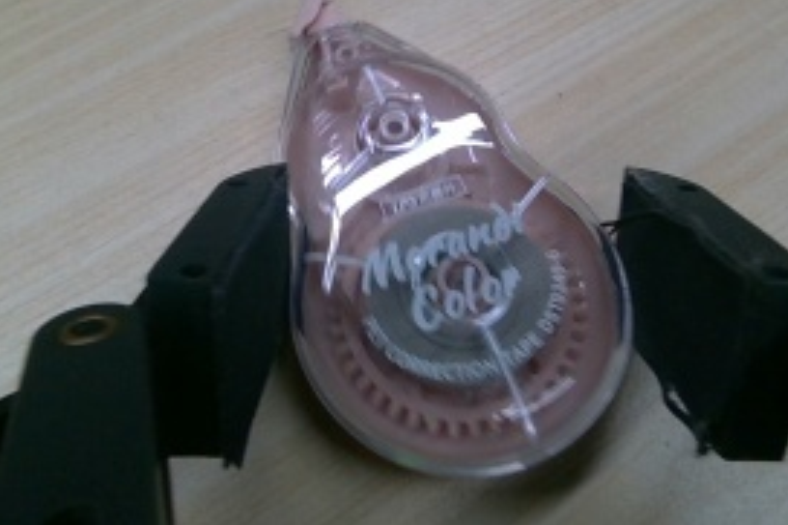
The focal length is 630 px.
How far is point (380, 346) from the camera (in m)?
0.080
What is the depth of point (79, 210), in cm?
11.5
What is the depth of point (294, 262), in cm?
8.9
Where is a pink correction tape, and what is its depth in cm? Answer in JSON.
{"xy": [459, 306], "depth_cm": 8.1}
